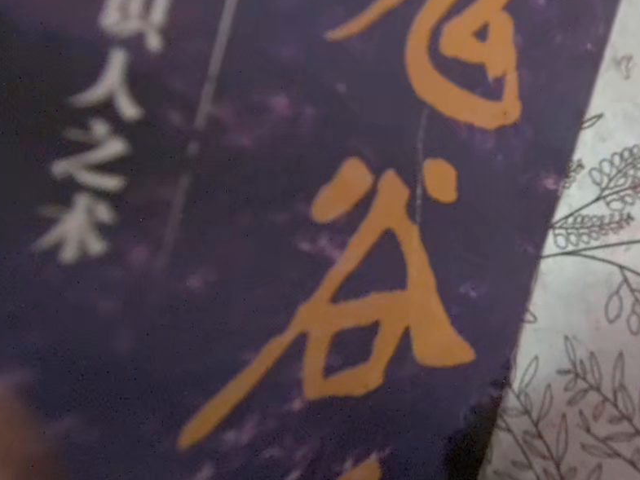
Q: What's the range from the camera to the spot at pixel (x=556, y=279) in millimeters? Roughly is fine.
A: 95 millimetres
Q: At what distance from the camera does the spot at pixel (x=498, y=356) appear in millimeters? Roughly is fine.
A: 97 millimetres
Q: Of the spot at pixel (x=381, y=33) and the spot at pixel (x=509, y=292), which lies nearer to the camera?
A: the spot at pixel (x=381, y=33)
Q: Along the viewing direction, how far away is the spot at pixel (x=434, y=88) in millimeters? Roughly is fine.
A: 76 millimetres
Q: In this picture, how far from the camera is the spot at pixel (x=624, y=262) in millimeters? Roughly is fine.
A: 86 millimetres
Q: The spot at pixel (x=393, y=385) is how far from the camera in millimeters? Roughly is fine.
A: 85 millimetres
